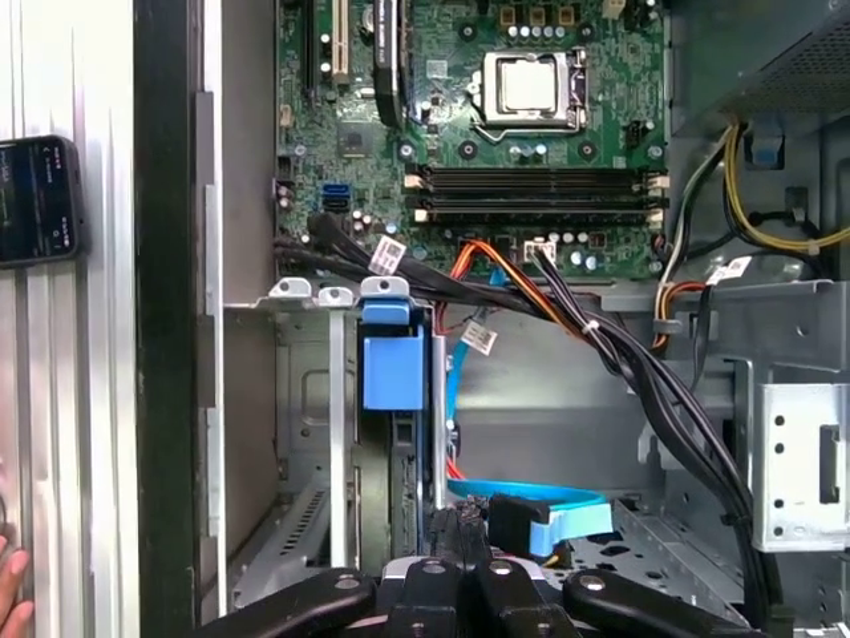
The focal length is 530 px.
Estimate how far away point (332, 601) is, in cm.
10.1
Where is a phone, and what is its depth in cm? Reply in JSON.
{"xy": [39, 200], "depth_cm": 33.0}
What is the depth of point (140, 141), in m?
0.171
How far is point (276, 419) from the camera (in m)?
0.341
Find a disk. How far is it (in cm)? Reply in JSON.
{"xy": [395, 360], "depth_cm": 19.0}
